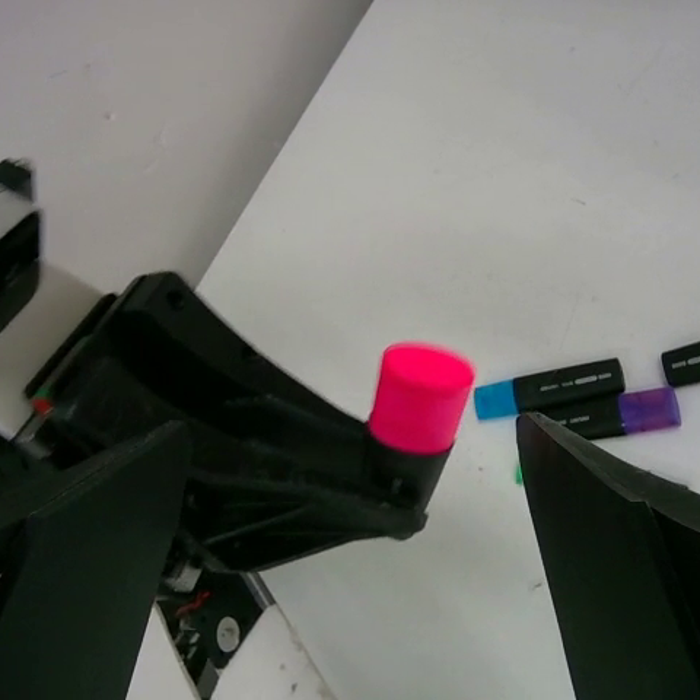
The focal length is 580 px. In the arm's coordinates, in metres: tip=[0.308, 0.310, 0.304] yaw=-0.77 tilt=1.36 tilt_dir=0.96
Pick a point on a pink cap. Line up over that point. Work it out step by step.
Pink cap: at (423, 387)
Spot straight below the gripper: (410, 450)
Offset right in the picture ≈ 0.016 m
Offset up in the picture ≈ 0.011 m
Picture right, in the arm's axes = (cos(yaw), sin(yaw)) = (cos(-0.77), sin(-0.77)) = (0.718, -0.696)
Picture up, in the arm's axes = (-sin(yaw), cos(yaw)) = (0.696, 0.718)
Move = offset right × picture right + offset up × picture up = 0.016 × (0.718, -0.696) + 0.011 × (0.696, 0.718) = (0.019, -0.003) m
Goal = tip + move = (0.308, 0.310) + (0.019, -0.003) = (0.327, 0.307) m
Distance to move = √(0.019² + (-0.003)²) = 0.019 m
Already lined up (within 0.02 m)? 0.019 < 0.02, so yes
